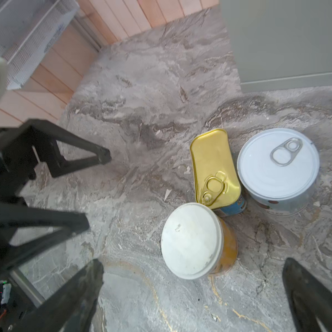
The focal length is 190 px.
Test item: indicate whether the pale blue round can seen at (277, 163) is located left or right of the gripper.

Right

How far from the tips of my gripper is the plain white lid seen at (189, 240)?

8.6 cm

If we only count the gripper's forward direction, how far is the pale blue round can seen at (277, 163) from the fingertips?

10.3 cm

